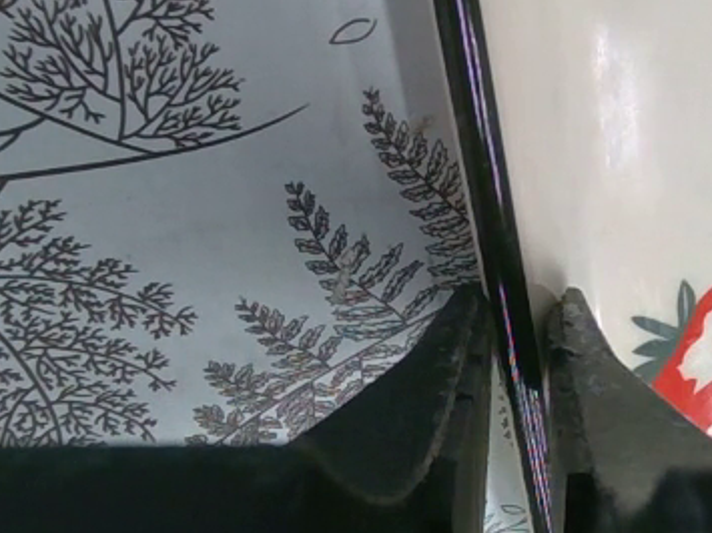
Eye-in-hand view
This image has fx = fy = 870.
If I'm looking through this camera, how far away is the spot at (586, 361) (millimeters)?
about 103 mm
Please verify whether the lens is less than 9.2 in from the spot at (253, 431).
yep
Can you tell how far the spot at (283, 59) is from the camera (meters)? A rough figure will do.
about 0.12 m
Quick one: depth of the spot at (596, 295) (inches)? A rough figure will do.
about 6 in
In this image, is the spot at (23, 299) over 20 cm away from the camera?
nope
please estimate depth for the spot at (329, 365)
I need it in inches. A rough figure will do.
about 6 in
